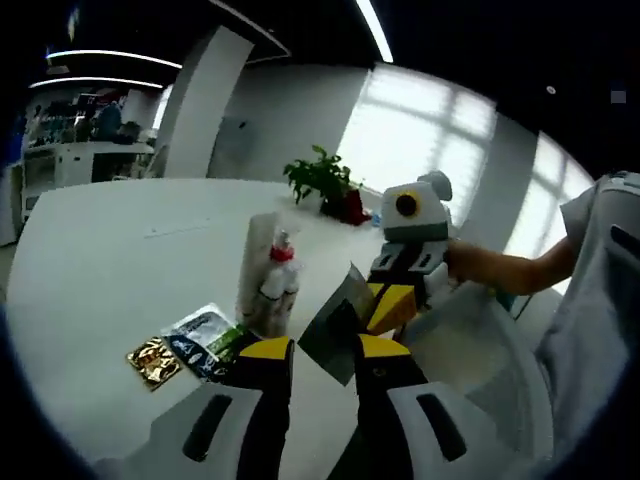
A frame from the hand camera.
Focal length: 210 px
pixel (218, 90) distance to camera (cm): 208.6
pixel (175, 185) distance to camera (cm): 79.1
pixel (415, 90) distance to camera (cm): 200.2
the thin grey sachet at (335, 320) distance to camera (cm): 12.0
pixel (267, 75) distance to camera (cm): 265.1
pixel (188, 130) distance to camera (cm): 209.0
